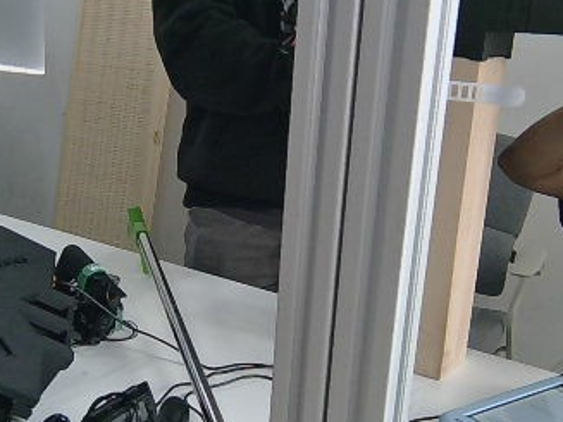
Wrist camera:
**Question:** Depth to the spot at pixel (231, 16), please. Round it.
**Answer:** ~50 inches

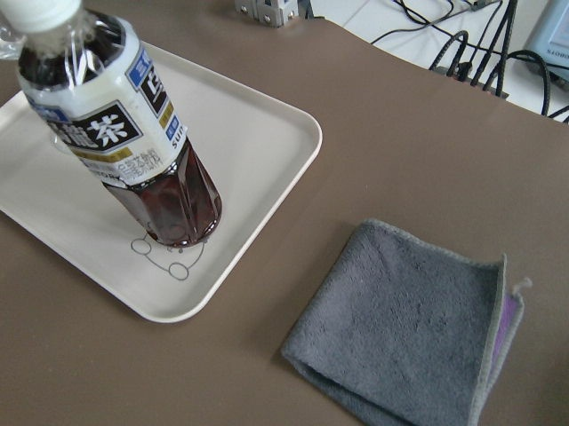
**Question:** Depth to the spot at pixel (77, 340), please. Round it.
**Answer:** ~12 inches

